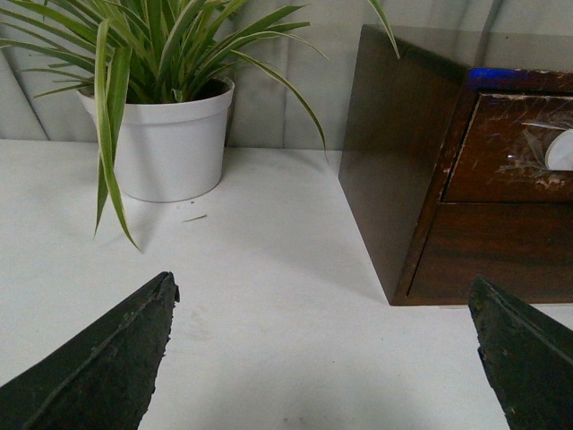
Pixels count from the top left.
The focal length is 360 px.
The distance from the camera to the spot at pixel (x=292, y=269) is 37 centimeters.
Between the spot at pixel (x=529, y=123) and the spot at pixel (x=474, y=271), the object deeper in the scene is the spot at pixel (x=474, y=271).
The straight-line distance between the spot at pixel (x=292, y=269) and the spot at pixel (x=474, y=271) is 17 centimeters.
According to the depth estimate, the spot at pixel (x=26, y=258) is 36 centimeters from the camera.
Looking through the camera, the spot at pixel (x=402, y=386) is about 27 centimeters away.
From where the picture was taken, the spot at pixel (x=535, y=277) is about 32 centimeters away.
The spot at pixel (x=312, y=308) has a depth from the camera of 33 centimeters.
